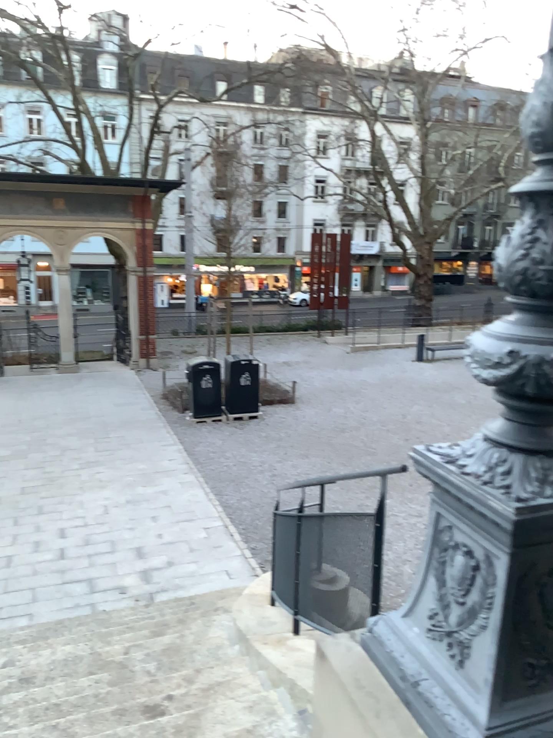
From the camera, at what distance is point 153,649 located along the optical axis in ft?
13.3

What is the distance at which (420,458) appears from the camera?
190 centimetres

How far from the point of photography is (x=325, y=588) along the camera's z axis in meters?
3.19

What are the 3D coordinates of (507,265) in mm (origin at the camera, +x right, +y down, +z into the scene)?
(606, -250, 1591)

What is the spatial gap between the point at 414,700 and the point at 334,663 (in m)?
0.35

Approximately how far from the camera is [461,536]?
1.76 m

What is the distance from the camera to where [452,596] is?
5.95ft

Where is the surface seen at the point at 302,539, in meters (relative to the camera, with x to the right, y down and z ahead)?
(0.16, 1.06, 3.61)

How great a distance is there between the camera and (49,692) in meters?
3.34

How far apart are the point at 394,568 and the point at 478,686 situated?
1263mm

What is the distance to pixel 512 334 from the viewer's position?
5.17 feet

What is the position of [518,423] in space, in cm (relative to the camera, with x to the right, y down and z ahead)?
(68, 17, 169)

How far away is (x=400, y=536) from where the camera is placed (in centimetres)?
343

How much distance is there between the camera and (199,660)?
367 cm

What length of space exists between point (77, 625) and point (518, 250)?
4.71 metres
